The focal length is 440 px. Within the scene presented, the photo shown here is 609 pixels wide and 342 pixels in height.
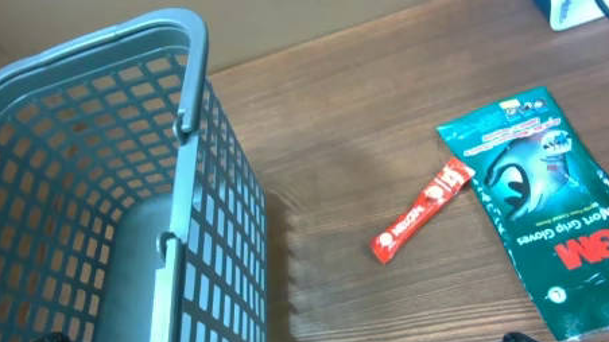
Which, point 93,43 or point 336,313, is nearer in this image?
point 93,43

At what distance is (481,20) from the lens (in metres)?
0.677

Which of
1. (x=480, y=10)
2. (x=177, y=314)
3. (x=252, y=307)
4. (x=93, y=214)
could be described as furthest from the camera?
(x=480, y=10)

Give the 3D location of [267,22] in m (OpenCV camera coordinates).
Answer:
(-0.063, -0.247, 0.745)

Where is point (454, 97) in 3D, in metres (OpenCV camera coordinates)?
(0.205, -0.100, 0.613)

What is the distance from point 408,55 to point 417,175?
8.60 inches

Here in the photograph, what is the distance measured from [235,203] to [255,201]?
89 millimetres

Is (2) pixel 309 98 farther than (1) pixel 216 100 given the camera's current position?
Yes

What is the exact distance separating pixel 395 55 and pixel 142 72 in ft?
1.282

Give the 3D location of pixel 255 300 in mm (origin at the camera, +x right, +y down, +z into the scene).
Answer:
(-52, 137, 449)

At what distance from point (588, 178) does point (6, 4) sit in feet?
2.766

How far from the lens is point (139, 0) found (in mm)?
696

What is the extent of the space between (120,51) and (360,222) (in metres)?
0.336

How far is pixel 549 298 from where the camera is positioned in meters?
0.427

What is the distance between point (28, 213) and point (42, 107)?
5.00 inches

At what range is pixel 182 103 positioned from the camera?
34.7 centimetres

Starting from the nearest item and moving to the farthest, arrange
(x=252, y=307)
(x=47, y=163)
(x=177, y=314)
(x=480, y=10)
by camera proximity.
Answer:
(x=177, y=314) < (x=252, y=307) < (x=47, y=163) < (x=480, y=10)

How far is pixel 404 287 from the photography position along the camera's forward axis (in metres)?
0.487

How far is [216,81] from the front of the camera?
31.43 inches

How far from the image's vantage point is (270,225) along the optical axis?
1.934 feet

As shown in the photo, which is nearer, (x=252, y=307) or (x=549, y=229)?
(x=252, y=307)

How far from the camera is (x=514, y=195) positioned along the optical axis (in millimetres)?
498

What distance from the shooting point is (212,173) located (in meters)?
0.381
